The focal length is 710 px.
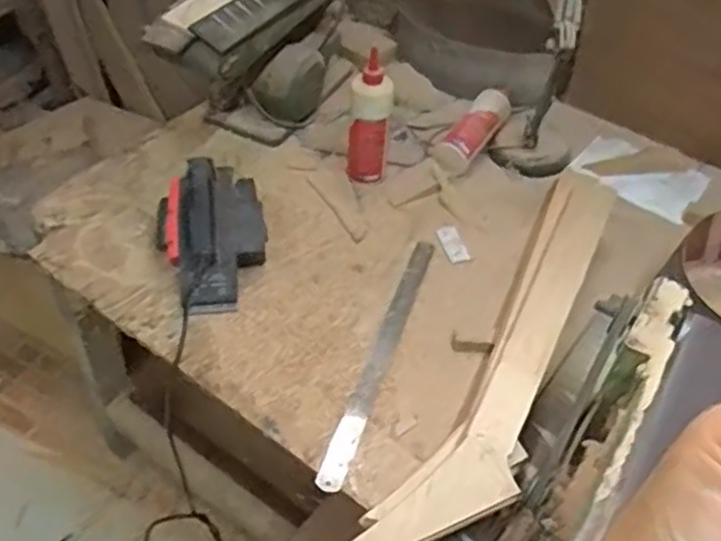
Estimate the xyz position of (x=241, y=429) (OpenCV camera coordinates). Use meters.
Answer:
(-0.250, 0.336, 1.498)

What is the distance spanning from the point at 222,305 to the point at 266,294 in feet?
0.219

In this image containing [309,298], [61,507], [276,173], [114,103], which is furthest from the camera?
[114,103]

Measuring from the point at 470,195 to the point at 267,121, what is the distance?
38.4 cm

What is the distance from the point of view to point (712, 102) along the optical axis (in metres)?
1.173

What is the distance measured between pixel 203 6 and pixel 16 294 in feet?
3.359

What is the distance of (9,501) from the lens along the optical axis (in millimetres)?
1491

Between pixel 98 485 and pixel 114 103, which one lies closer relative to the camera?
pixel 98 485

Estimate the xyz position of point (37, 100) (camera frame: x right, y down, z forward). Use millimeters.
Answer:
(-959, -504, 2110)

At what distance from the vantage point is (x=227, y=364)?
92.0 centimetres

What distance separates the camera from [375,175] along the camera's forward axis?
1175mm

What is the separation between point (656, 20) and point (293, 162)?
63.0 centimetres

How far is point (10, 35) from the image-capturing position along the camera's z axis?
6.268 feet

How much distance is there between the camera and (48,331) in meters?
1.711

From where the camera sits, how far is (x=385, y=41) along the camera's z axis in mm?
1439

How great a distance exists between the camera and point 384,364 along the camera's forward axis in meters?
0.940

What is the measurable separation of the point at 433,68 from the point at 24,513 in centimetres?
122.7

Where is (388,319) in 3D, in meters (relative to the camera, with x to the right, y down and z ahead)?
(0.040, 0.069, 0.995)

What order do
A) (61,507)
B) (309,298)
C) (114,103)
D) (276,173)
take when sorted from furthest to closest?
(114,103), (61,507), (276,173), (309,298)

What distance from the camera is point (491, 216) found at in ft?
3.759

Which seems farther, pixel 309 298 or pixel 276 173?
pixel 276 173

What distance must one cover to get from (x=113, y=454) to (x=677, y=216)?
4.065 feet

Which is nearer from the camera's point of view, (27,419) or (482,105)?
(482,105)
